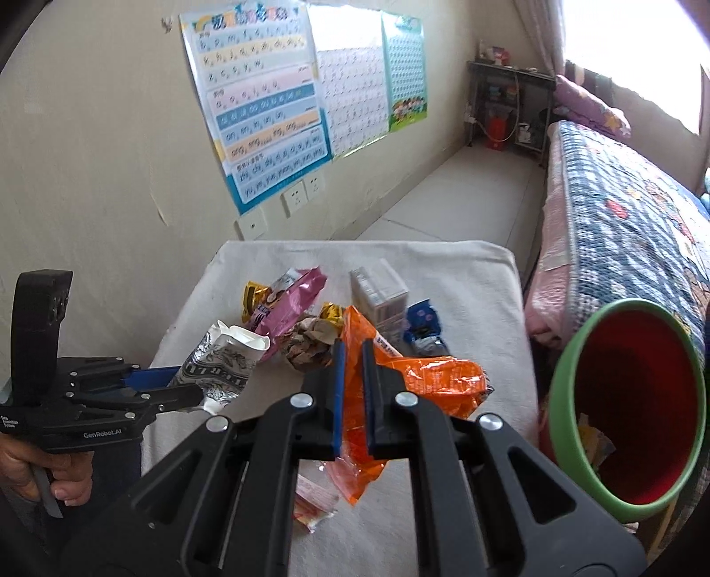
[request] Tell me the distance from the camera to the point at (140, 156). A rough figure will do. Answer in a sentence.
[reply] Along the camera's viewing axis, the point at (140, 156) is 41 cm out.
[request] distance between the point at (481, 236) and the point at (127, 221)? A rough figure will do. Answer in a sentence.
[reply] The vector from the point at (481, 236) to the point at (127, 221) has a length of 128 cm.
[request] Can you tell me which is farther away, the point at (127, 221) or the point at (481, 236)? Answer in a sentence.
[reply] Of the point at (127, 221) and the point at (481, 236), the camera is farther from the point at (481, 236).
